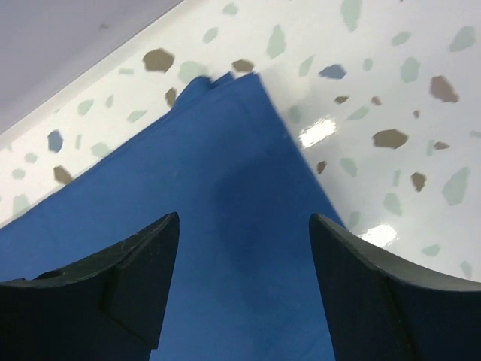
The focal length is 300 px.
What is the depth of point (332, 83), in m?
0.189
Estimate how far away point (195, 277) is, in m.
0.197
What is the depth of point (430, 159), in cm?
18.9
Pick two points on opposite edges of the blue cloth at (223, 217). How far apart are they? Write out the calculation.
Actual size ≈ 22.5 cm
Edge pixels: (20, 217), (337, 217)
Apparent size = 337 − 20 = 317 px
